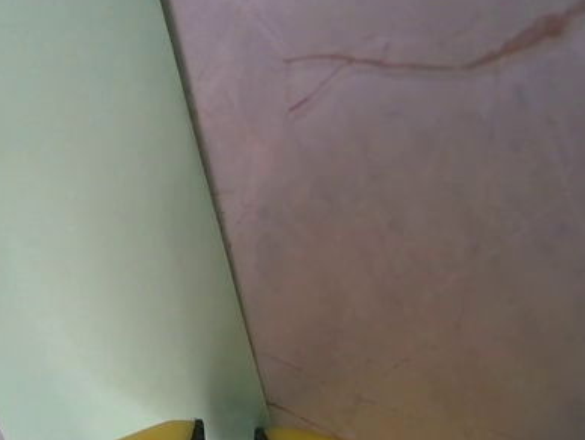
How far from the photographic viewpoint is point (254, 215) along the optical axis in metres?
0.072

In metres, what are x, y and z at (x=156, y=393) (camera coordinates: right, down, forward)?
(-0.024, 0.031, 0.102)

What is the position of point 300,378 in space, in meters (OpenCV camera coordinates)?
(0.001, 0.021, 0.081)

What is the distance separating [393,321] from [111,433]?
0.253 feet

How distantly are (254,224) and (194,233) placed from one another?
11 millimetres

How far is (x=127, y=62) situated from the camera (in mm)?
72

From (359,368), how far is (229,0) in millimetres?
45

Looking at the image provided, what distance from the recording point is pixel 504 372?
0.064m

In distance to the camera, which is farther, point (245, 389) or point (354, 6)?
point (245, 389)

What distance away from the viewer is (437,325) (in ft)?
0.215

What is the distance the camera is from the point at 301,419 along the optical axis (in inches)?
3.32

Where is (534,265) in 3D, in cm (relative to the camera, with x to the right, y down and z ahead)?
(2.2, 0.4, 5.7)

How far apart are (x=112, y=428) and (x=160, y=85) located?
0.077 m

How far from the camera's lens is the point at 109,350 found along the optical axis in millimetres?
104

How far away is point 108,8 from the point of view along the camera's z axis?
70 millimetres

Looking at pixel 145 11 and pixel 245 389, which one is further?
pixel 245 389

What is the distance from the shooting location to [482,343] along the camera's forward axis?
0.064 metres

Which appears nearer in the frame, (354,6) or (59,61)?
(354,6)

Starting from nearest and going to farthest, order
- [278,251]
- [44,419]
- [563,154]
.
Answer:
[563,154]
[278,251]
[44,419]

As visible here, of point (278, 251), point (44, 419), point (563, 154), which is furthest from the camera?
point (44, 419)

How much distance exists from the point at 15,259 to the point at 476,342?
0.085m

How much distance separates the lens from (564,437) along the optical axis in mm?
63
